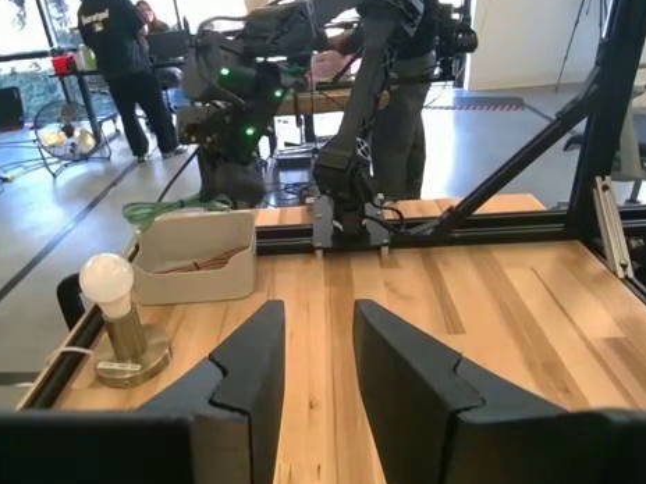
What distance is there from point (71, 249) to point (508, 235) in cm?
265.0

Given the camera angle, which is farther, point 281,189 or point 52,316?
point 281,189

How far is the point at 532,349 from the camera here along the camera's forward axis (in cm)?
54.3

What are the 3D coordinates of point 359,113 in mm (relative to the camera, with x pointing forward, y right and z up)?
(686, 53, 193)

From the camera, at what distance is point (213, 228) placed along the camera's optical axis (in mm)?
739

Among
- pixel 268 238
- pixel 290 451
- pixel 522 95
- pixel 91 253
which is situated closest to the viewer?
pixel 290 451

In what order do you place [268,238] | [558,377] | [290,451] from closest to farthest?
[290,451] < [558,377] < [268,238]

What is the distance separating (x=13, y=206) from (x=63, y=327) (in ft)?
6.237

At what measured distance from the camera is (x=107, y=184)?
356.2 cm

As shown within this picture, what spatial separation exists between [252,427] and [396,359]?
0.029m

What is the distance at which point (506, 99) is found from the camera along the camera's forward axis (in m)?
4.842

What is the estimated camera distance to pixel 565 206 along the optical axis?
31.30 inches

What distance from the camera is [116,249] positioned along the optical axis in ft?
8.589

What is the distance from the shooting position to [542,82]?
5.038 meters

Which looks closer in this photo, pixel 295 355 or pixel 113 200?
pixel 295 355

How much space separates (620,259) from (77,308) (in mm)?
797

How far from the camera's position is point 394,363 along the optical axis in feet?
0.257

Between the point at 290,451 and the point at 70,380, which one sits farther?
the point at 70,380

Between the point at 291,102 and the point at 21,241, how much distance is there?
2.148m

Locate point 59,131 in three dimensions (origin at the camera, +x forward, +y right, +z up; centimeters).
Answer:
(398.8, -246.8, 103.8)

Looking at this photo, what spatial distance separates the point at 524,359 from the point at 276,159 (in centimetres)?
266.7

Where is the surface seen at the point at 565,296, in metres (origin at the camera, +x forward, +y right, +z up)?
(0.626, 0.319, -0.073)

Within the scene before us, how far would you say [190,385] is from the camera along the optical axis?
0.207 ft
